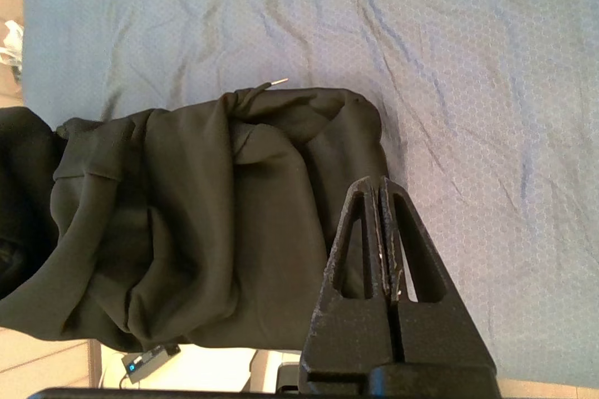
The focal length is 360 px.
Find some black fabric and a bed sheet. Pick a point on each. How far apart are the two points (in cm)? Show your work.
Black fabric: pixel (173, 231), depth ≈ 39.3 cm
Bed sheet: pixel (533, 93), depth ≈ 32.6 cm
Difference in the image plane ≈ 38.4 cm
Depth difference = 39.3 - 32.6 = 6.7 cm
Straight-line distance = sqrt(difference in the image plane^2 + depth difference^2) = sqrt(38.4^2 + 6.7^2) = 39.0 cm
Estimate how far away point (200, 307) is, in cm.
36.1
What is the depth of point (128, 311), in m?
0.355
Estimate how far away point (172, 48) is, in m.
0.460
